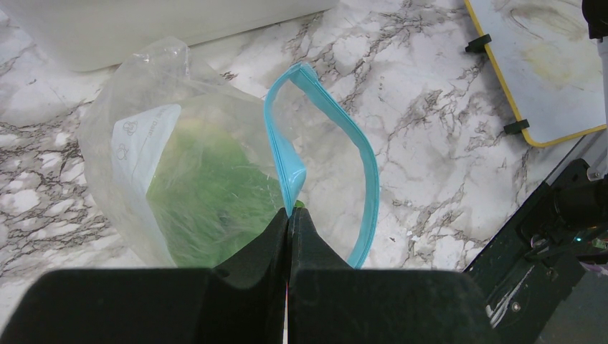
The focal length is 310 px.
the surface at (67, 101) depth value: 0.332 metres
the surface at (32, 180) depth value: 0.304 metres
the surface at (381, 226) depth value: 0.388 metres
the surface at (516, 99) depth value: 0.465 metres
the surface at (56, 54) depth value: 0.300 metres
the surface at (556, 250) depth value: 0.435 metres
